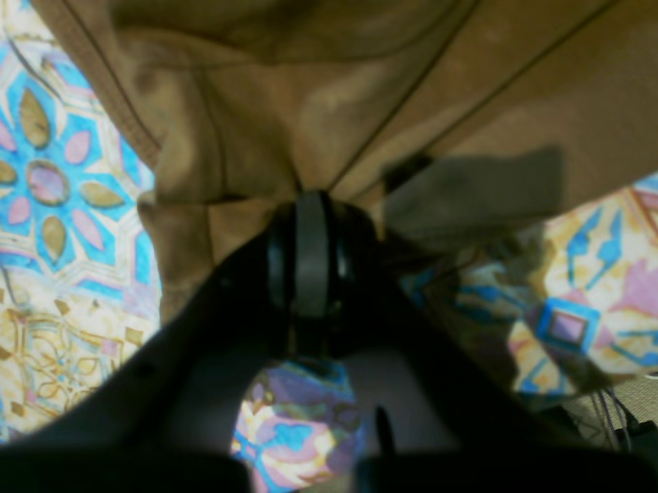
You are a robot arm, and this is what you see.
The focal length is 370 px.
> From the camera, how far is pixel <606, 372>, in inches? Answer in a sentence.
Pixel <606, 372> sits about 4.2 inches away.
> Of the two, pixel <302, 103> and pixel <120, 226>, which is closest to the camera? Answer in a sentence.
It's pixel <302, 103>.
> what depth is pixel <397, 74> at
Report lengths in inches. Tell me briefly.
Maybe 3.6 inches.
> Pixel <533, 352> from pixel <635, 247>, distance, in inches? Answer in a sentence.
It comes to 1.5 inches.
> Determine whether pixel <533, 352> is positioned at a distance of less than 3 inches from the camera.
nope
